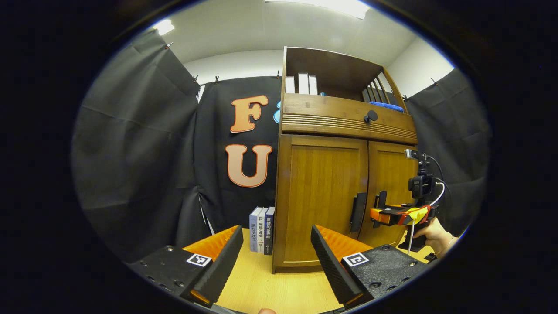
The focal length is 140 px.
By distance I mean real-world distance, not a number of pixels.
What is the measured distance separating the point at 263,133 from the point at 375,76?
91.8 cm

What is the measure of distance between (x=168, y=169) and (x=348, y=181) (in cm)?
87.3

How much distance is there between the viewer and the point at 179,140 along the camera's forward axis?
0.73 m

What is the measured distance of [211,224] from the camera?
0.89m

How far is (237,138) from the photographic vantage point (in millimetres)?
960

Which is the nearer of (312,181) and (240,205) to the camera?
(312,181)

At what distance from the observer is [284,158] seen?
15.12 inches

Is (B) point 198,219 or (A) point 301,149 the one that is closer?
(A) point 301,149

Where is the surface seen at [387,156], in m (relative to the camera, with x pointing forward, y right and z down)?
(0.371, 0.375, -0.009)

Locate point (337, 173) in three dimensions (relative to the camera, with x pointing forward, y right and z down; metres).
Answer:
(0.380, 0.175, 0.048)

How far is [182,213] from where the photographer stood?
67.0 centimetres

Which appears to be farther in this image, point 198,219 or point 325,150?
point 198,219

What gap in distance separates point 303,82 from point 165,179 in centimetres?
88.9

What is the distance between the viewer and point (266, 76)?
1.01 metres

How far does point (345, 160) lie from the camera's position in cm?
38.2

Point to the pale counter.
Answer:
(270, 288)

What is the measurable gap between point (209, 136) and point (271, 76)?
30.09 inches

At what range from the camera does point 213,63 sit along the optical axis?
1.10m
